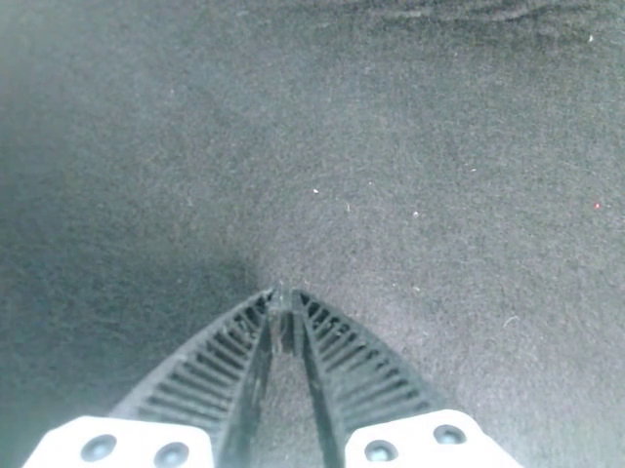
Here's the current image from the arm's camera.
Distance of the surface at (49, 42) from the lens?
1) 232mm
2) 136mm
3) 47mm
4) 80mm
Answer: 2
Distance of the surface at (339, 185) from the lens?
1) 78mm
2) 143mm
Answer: 2
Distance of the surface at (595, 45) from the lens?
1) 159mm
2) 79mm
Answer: 1
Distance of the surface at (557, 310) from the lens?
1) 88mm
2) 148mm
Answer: 2
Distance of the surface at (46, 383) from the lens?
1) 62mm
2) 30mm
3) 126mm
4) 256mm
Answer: 3
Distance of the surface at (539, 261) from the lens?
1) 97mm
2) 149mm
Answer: 2
